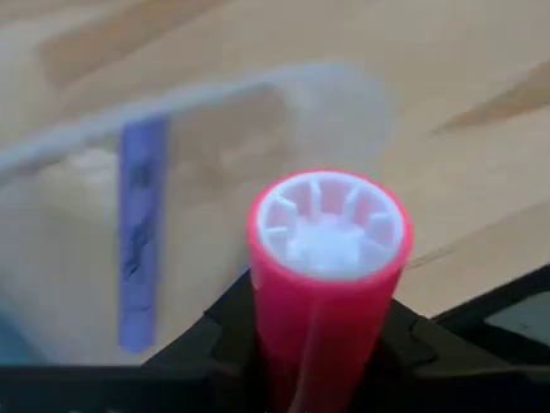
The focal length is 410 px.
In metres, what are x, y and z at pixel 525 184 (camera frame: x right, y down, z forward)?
(0.145, -0.012, 0.240)

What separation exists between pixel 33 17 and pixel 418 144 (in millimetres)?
180

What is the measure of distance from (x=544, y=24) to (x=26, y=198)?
0.837 feet

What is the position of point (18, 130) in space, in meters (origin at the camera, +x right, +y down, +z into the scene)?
(-0.107, -0.032, 0.169)

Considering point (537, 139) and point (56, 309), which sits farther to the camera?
point (537, 139)

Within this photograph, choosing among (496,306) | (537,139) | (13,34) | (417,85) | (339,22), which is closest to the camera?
(13,34)

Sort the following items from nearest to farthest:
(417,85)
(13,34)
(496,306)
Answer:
(13,34)
(417,85)
(496,306)

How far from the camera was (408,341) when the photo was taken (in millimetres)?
66

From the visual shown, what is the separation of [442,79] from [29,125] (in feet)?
0.616

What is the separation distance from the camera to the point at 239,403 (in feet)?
0.150

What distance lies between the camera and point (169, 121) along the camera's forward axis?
181mm

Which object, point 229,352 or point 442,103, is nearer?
point 229,352

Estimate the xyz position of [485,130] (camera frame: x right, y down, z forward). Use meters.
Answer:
(0.111, -0.040, 0.218)

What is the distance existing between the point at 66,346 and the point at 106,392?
0.219 meters

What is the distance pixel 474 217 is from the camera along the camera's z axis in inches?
9.54

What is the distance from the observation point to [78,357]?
0.224 metres

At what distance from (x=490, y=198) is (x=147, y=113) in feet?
0.634

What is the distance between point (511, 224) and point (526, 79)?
87 millimetres

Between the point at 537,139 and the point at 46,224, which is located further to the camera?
the point at 537,139

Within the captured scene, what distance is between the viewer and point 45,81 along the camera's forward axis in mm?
164

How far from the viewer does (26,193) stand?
180 mm

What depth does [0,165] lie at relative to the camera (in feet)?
0.569

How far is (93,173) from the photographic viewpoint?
183mm
